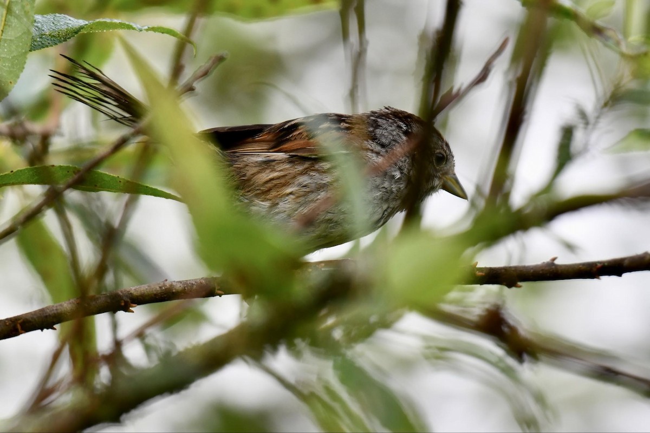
**I want to know how far the thin twig at (474, 82) is from the camera. Measure in mm. A rough figure will do. Answer in a sentence.**
From where the picture was taken, the thin twig at (474, 82) is about 339 mm away.

**Find out if the green leaf at (215, 199) is farther than 100 mm from the camera
Answer yes or no.**
yes

**How far off is the spot at pixel (633, 50) from whoever took this picture, in mm? A rough figure will do. Answer in a sentence.**
The camera depth at the spot at pixel (633, 50) is 418 mm.

**Please estimate how far the thin twig at (474, 82) lies from the spot at pixel (263, 243). Measure in mm. A rough figure will do. Answer in a sentence.**
The estimated distance from the spot at pixel (263, 243) to the thin twig at (474, 82) is 105 mm.

**Which object lies further away from the lens, the spot at pixel (263, 243) or the spot at pixel (501, 191)? Answer in a sentence.**
Ranking the spot at pixel (263, 243) and the spot at pixel (501, 191) by depth, the farther comes out as the spot at pixel (501, 191).

